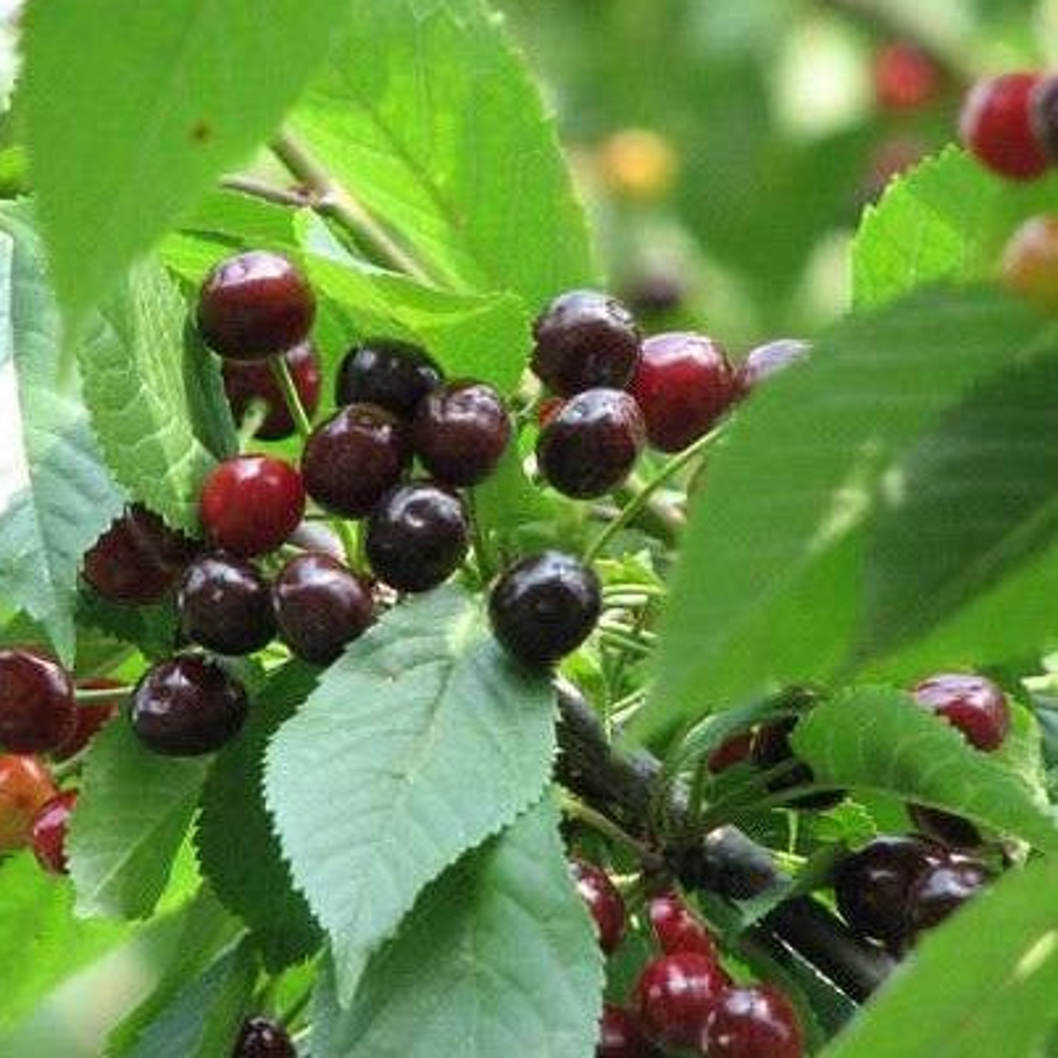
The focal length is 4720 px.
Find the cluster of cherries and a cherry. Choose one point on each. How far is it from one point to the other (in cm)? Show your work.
Cluster of cherries: at (682, 988), depth ~ 76.3 cm
Cherry: at (188, 706), depth ~ 78.9 cm
Gap in the image plane ~ 9.3 cm
Depth gap = 78.9 - 76.3 = 2.6 cm
Distance = sqrt(gap in the image plane**2 + depth gap**2) = sqrt(9.3**2 + 2.6**2) = 9.7 cm
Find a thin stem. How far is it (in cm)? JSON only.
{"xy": [651, 490], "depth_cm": 80.7}
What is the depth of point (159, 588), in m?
0.818
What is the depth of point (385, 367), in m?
0.805
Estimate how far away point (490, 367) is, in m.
0.820
